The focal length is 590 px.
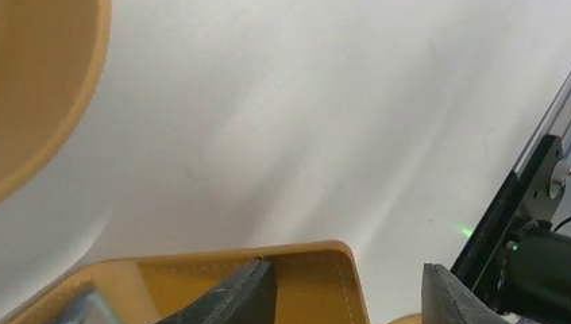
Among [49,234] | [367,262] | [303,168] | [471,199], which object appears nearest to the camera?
[49,234]

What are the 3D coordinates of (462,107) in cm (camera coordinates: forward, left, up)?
(30.5, -9.4, 2.9)

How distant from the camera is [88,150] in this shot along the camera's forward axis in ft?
0.535

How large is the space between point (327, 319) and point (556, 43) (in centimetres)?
30.9

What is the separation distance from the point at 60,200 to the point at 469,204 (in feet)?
0.797

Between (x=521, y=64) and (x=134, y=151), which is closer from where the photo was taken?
(x=134, y=151)

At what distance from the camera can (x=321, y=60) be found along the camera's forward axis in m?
0.220

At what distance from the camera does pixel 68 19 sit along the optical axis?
0.115 m

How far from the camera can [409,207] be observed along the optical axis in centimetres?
28.9

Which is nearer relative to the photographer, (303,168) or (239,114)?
(239,114)

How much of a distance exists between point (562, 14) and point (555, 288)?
18.4 centimetres

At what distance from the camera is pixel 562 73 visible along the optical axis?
401mm

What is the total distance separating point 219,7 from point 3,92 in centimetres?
7.6

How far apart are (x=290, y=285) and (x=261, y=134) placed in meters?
0.067

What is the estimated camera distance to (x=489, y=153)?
1.121 ft

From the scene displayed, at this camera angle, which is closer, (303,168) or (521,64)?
(303,168)

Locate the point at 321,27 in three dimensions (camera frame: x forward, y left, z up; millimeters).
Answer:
(216, -14, 48)

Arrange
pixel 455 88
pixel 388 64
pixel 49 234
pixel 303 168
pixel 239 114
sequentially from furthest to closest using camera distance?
pixel 455 88, pixel 388 64, pixel 303 168, pixel 239 114, pixel 49 234

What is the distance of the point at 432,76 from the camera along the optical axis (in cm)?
27.8

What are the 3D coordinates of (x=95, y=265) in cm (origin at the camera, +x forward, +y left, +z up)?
(16.9, 5.2, -2.9)

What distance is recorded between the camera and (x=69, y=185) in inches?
6.35

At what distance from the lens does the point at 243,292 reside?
0.117 meters

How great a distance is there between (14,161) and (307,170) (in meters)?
0.131
